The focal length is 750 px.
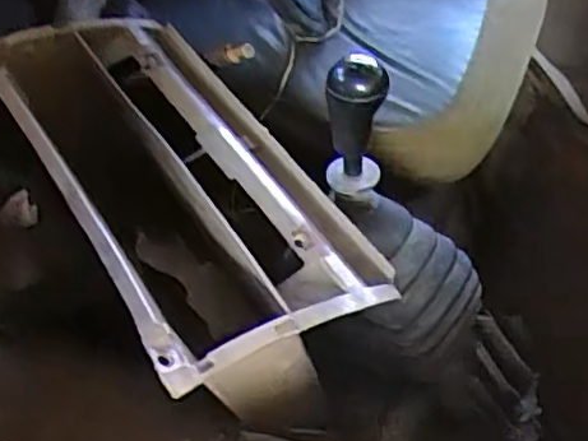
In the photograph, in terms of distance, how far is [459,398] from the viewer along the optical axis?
68.0 centimetres

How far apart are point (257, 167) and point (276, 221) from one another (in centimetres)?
5.4

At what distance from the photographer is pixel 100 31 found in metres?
0.690

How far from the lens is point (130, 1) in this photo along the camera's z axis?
0.725m

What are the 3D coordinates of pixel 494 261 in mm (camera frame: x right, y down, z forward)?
(354, 73, 1318)

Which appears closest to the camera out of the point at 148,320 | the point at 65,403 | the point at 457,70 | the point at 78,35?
the point at 148,320

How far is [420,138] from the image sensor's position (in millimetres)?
689

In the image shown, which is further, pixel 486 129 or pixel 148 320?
pixel 486 129

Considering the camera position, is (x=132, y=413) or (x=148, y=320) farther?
(x=132, y=413)

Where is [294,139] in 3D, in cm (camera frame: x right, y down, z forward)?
(0.0, -7.7, 71.6)

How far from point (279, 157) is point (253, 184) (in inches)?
1.55

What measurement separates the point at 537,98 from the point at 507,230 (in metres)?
0.228

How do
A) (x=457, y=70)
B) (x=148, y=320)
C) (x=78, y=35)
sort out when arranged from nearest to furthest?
(x=148, y=320) < (x=78, y=35) < (x=457, y=70)

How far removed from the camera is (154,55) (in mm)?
685

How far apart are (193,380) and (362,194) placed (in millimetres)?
219

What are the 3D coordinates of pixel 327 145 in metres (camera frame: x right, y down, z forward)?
(0.031, -0.071, 0.712)

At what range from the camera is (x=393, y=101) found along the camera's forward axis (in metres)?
0.707

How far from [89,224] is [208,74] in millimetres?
205

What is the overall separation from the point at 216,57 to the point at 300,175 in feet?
0.500

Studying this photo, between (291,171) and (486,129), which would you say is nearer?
(291,171)

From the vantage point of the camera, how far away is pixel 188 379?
47.3 centimetres

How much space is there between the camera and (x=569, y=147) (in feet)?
3.883

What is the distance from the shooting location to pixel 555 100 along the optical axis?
3.881ft
